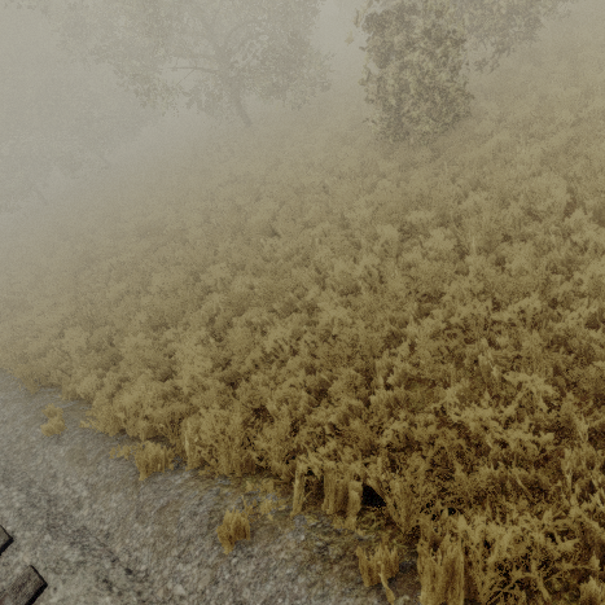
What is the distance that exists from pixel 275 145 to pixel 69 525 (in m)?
16.1

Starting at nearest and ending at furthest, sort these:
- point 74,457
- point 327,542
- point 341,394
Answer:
point 327,542 < point 341,394 < point 74,457

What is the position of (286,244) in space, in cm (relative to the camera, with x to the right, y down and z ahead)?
(-32, -138, 982)

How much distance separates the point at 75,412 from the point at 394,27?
11014 millimetres

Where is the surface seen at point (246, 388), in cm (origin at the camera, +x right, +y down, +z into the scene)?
(-85, 135, 675)

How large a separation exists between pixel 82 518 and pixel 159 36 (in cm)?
1706

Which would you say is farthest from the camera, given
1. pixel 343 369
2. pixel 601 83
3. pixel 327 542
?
pixel 601 83

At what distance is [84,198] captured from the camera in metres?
28.8

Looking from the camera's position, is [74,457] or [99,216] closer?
[74,457]

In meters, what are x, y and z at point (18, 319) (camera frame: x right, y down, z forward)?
(-8.44, 0.49, 13.54)

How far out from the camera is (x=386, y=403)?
17.3 ft

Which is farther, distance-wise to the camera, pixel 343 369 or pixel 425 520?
pixel 343 369

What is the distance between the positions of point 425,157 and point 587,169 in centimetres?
412

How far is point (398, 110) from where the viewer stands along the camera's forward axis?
38.7 ft

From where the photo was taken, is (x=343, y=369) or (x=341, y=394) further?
(x=343, y=369)

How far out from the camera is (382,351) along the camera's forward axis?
20.5 feet

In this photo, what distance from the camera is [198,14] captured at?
1922 cm

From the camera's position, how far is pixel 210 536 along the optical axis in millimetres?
4614

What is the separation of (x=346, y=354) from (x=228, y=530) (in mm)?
2892

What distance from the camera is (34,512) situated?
616 centimetres

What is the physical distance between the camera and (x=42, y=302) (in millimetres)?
14495

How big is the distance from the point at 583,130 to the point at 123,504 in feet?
32.1

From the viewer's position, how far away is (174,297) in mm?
10679
